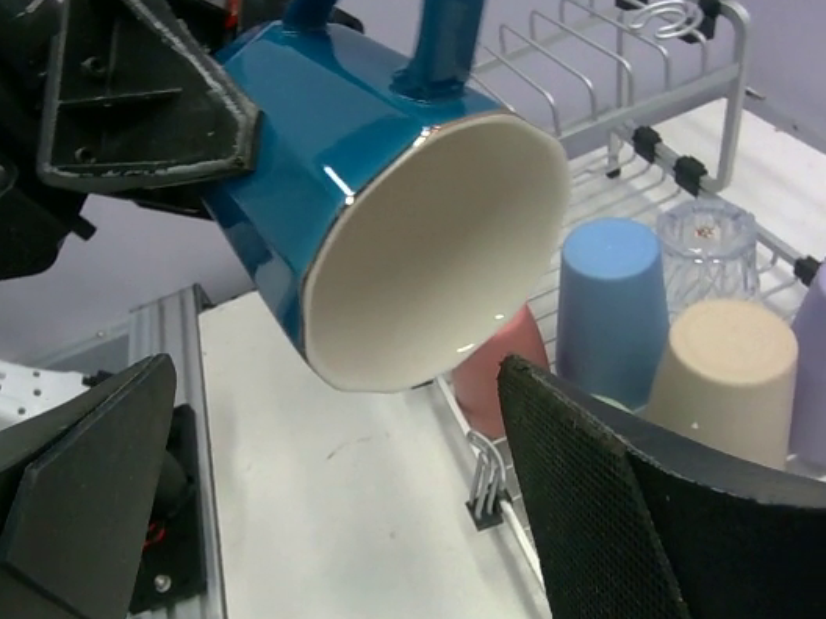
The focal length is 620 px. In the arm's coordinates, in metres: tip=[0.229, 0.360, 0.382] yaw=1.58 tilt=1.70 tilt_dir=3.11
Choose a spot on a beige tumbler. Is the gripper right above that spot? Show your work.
Beige tumbler: at (723, 386)
Spot straight below the gripper: (331, 357)
Error right in the picture ≈ 0.151 m
Error up in the picture ≈ 0.100 m, after correcting for the viewing angle (in raw pixels, the point is below the landing spot)
Picture right, in the arm's axes = (cos(yaw), sin(yaw)) = (cos(1.58), sin(1.58)) = (-0.009, 1.000)
Picture up, in the arm's axes = (-sin(yaw), cos(yaw)) = (-1.000, -0.009)
Move = error right * picture right + error up * picture up = 0.151 * (-0.009, 1.000) + 0.100 * (-1.000, -0.009) = (-0.101, 0.150) m
Target = tip + move = (0.229, 0.360) + (-0.101, 0.150) = (0.128, 0.510) m
Distance to move = sqrt((-0.101)^2 + 0.150^2) = 0.181 m
Lined up (within 0.02 m)? 0.181 >= 0.02, so no
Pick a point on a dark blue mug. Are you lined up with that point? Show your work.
Dark blue mug: at (393, 225)
Spot straight below the gripper: (331, 357)
Error right in the picture ≈ 0.022 m
Error up in the picture ≈ 0.012 m
Picture right, in the arm's axes = (cos(yaw), sin(yaw)) = (cos(1.58), sin(1.58)) = (-0.009, 1.000)
Picture up, in the arm's axes = (-sin(yaw), cos(yaw)) = (-1.000, -0.009)
Move = error right * picture right + error up * picture up = 0.022 * (-0.009, 1.000) + 0.012 * (-1.000, -0.009) = (-0.012, 0.022) m
Target = tip + move = (0.229, 0.360) + (-0.012, 0.022) = (0.217, 0.382) m
Distance to move = sqrt((-0.012)^2 + 0.022^2) = 0.025 m
Lined up (within 0.02 m)? 0.025 >= 0.02, so no
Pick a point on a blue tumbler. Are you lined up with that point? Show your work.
Blue tumbler: at (612, 293)
Spot straight below the gripper: (331, 357)
Error right in the picture ≈ 0.123 m
Error up in the picture ≈ 0.187 m
Picture right, in the arm's axes = (cos(yaw), sin(yaw)) = (cos(1.58), sin(1.58)) = (-0.009, 1.000)
Picture up, in the arm's axes = (-sin(yaw), cos(yaw)) = (-1.000, -0.009)
Move = error right * picture right + error up * picture up = 0.123 * (-0.009, 1.000) + 0.187 * (-1.000, -0.009) = (-0.188, 0.121) m
Target = tip + move = (0.229, 0.360) + (-0.188, 0.121) = (0.041, 0.481) m
Distance to move = sqrt((-0.188)^2 + 0.121^2) = 0.224 m
Lined up (within 0.02 m)? 0.224 >= 0.02, so no
